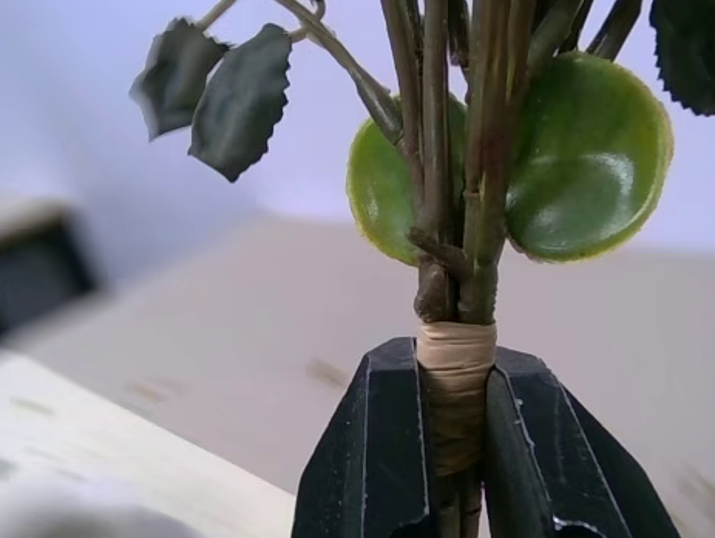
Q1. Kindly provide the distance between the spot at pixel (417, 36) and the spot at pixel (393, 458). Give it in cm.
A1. 6 centimetres

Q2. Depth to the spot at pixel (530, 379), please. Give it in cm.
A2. 8 centimetres

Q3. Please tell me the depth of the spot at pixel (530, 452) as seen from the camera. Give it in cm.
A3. 7 centimetres

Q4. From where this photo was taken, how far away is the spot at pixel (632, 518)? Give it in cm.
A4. 6 centimetres

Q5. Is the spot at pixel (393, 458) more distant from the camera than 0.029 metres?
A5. yes

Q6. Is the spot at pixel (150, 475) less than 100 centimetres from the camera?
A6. yes

